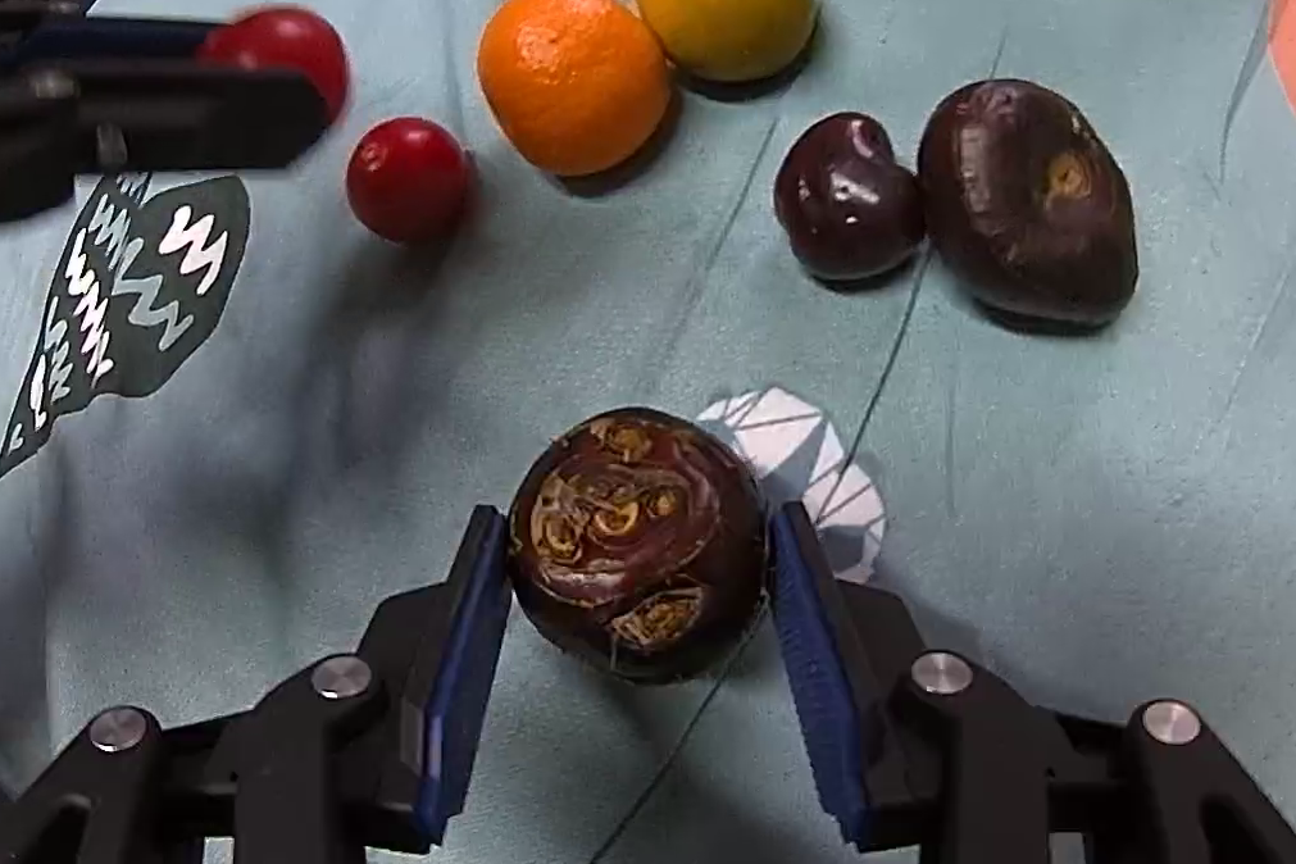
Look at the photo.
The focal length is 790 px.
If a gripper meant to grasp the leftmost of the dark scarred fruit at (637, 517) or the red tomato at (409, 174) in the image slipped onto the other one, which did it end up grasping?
the dark scarred fruit
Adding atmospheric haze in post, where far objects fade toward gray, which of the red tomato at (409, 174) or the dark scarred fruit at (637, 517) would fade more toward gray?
the red tomato
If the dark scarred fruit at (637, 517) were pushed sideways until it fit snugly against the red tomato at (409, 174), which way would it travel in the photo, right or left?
left
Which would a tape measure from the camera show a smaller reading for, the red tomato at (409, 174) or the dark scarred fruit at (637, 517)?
the dark scarred fruit
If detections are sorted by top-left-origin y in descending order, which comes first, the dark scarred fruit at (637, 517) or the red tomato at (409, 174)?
the dark scarred fruit
